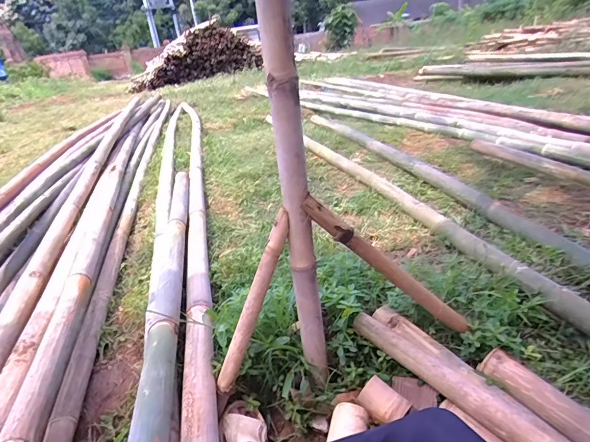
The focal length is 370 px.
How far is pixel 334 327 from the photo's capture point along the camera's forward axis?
96.0 centimetres

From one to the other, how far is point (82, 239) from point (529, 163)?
1.882 m

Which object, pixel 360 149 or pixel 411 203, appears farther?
pixel 360 149

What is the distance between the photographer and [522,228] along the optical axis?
1.254m

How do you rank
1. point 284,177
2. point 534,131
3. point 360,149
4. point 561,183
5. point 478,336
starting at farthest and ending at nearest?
1. point 360,149
2. point 534,131
3. point 561,183
4. point 478,336
5. point 284,177

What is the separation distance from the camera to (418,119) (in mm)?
2592

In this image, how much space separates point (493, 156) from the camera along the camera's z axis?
1.756 meters

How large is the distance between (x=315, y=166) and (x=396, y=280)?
1415mm

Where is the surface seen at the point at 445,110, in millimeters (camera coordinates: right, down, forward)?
(1051, -775, 2570)

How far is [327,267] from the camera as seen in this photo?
1.143 m

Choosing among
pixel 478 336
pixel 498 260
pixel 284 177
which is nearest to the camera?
pixel 284 177

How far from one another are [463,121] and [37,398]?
238.9 centimetres

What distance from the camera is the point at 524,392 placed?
77.9cm

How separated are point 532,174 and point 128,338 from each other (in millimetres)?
1697

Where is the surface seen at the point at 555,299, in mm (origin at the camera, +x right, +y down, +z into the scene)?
(669, 202, 944)

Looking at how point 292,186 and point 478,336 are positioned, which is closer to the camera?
point 292,186

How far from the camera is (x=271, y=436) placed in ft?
2.862

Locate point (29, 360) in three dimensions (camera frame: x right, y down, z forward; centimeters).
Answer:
(-65.8, 34.8, 91.3)

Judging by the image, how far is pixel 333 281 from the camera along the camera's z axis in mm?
1102

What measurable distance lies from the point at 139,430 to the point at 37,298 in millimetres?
768

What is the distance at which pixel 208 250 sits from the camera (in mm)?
1376

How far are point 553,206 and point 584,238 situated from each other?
213mm

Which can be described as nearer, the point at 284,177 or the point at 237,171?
the point at 284,177
